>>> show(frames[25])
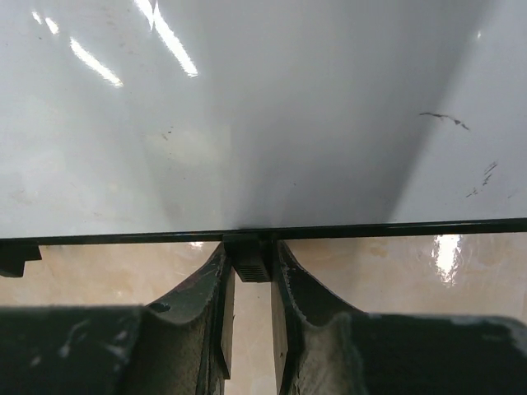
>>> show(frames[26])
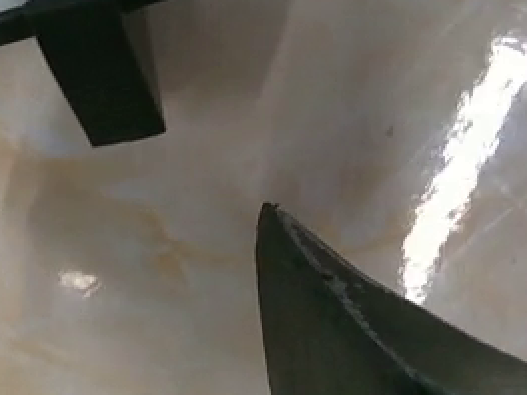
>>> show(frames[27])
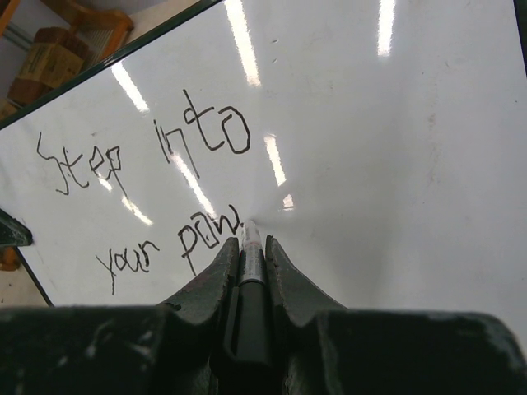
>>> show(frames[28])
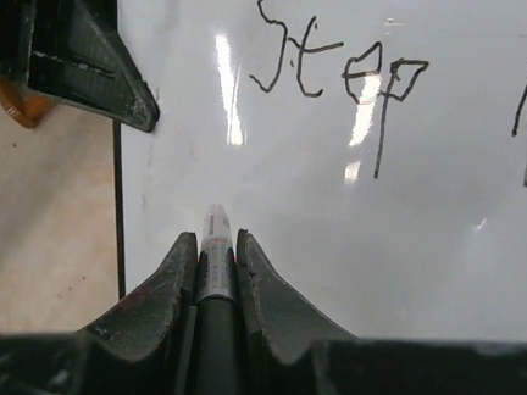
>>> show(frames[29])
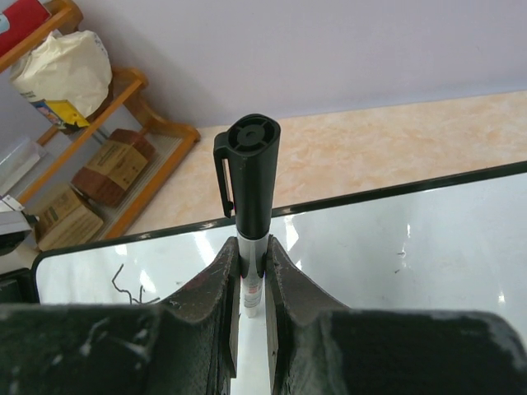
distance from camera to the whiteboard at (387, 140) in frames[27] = 18 cm.
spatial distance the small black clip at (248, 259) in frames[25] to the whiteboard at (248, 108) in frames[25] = 5 cm.
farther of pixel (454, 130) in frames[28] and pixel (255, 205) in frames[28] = Pixel (255, 205) in frames[28].
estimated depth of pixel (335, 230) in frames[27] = 21 cm.
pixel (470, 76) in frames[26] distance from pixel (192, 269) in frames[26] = 6 cm.
